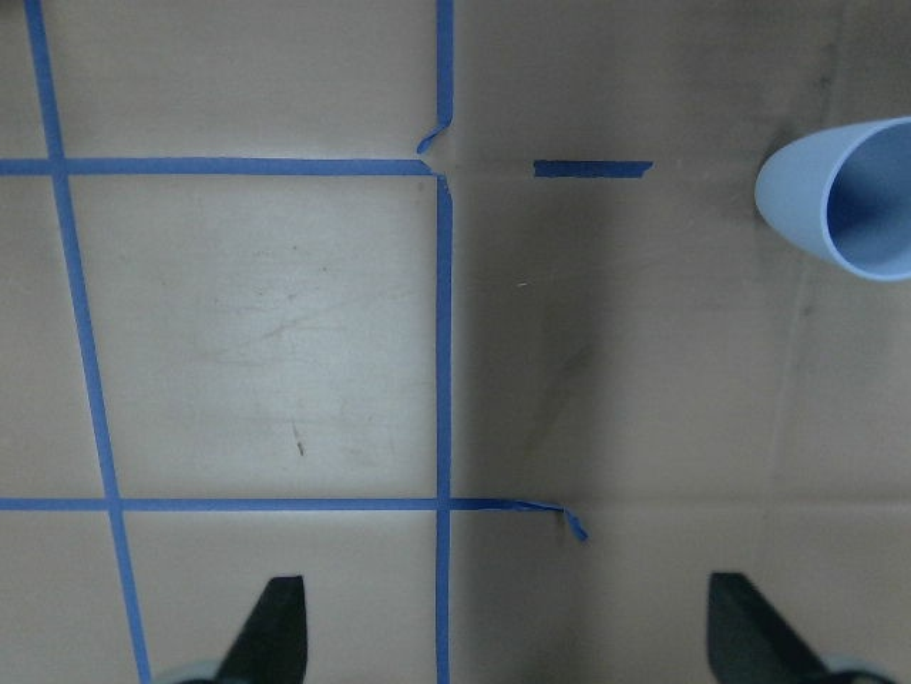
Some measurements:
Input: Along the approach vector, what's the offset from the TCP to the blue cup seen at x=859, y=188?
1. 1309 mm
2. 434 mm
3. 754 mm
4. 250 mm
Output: 4
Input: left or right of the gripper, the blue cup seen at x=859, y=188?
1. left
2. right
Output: 2
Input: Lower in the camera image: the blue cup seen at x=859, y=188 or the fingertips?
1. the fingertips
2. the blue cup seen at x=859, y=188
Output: 1
